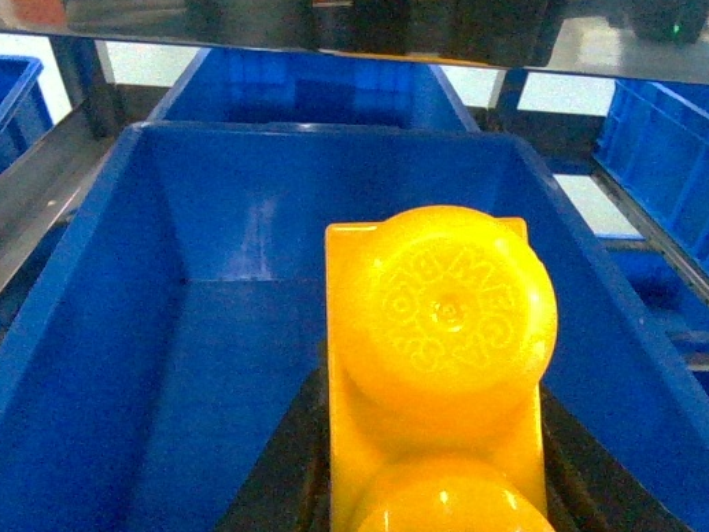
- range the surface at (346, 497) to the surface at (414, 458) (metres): 0.010
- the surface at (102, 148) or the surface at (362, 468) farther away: surface at (102, 148)
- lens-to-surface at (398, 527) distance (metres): 0.064
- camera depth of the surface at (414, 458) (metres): 0.071
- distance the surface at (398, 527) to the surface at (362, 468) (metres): 0.009
